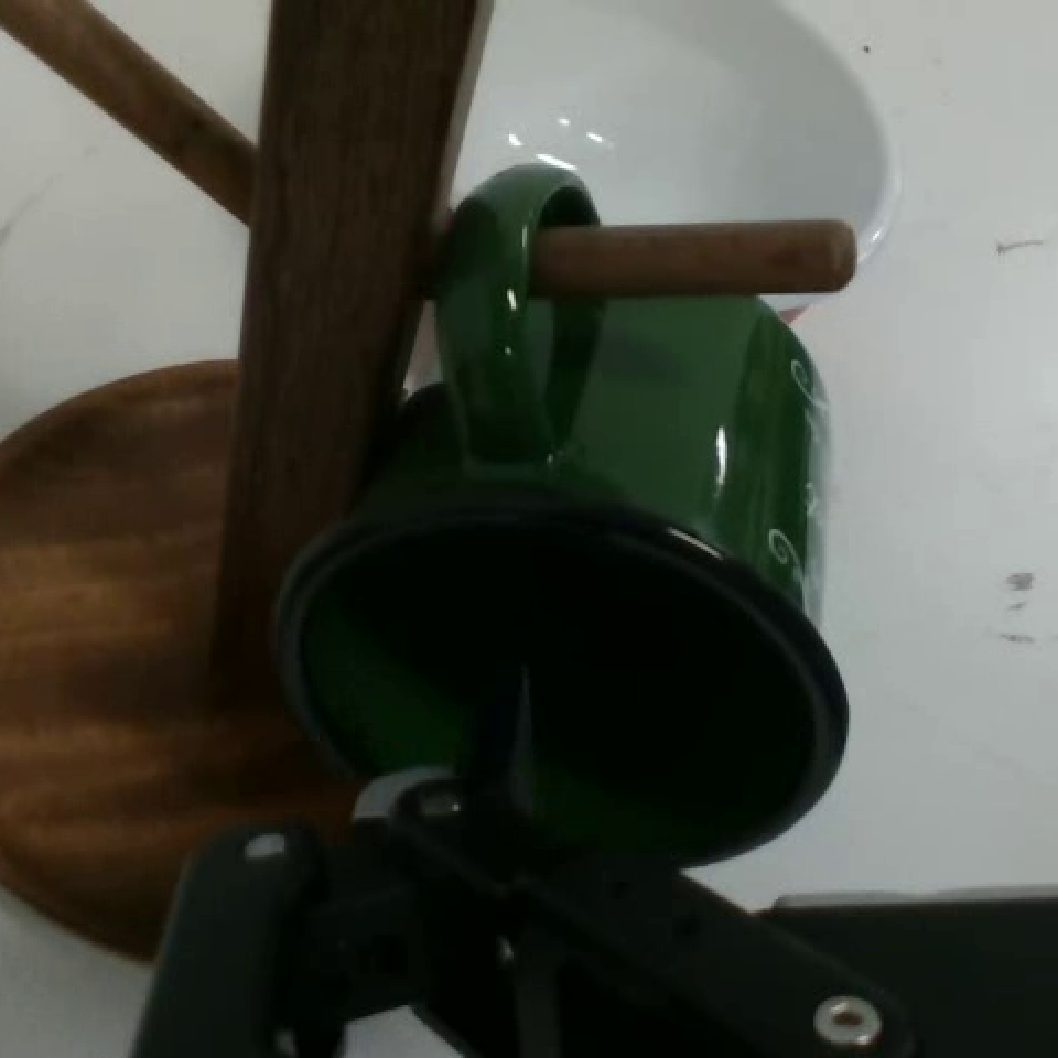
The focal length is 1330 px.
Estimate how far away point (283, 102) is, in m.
0.160
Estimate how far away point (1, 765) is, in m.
0.259
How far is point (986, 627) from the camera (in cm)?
37.7
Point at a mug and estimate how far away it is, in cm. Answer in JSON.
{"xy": [589, 516], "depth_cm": 18.0}
